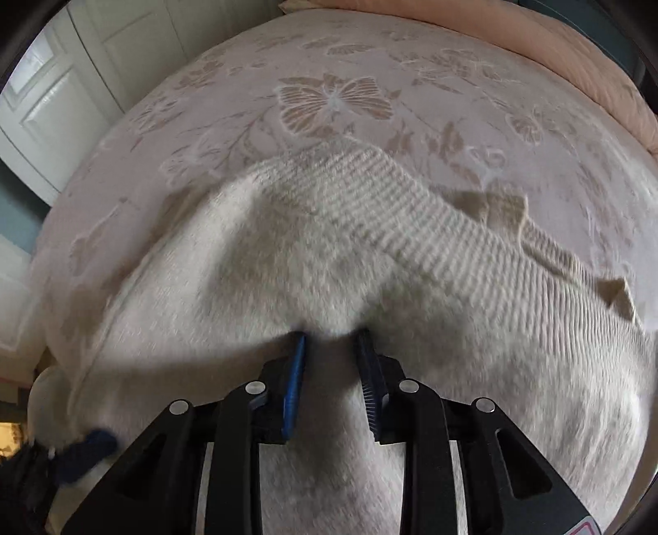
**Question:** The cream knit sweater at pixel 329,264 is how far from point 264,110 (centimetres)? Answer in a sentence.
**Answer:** As the crow flies, point 264,110 to the cream knit sweater at pixel 329,264 is 20.1 cm.

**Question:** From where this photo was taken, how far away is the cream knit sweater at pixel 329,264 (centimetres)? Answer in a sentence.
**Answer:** The image puts the cream knit sweater at pixel 329,264 at a depth of 11.7 cm.

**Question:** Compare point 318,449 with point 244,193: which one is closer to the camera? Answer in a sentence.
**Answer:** Of point 318,449 and point 244,193, the lower depth value goes to point 318,449.

